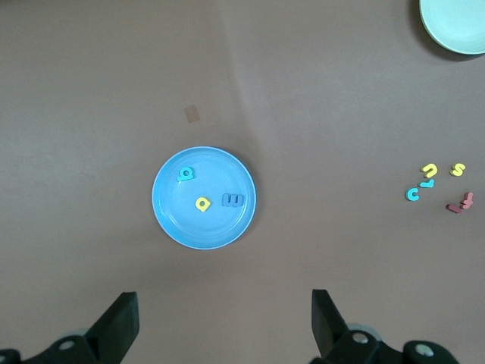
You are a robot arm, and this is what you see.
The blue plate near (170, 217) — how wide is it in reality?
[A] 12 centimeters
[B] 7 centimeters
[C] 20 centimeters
C
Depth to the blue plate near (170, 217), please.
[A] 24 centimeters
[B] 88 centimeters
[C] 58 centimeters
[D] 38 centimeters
C
